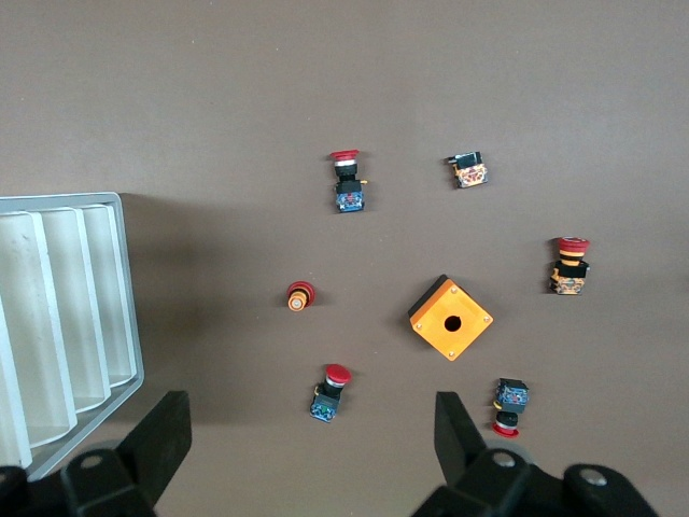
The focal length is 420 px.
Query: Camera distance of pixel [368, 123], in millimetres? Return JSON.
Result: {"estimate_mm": 544}
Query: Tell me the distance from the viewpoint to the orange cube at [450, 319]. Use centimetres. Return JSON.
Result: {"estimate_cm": 53.8}
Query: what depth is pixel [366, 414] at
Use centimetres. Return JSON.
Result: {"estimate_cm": 62.5}
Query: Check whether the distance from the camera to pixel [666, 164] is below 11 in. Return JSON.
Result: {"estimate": false}
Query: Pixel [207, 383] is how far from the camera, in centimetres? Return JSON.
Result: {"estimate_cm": 62.3}
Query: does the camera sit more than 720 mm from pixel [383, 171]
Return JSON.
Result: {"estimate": false}
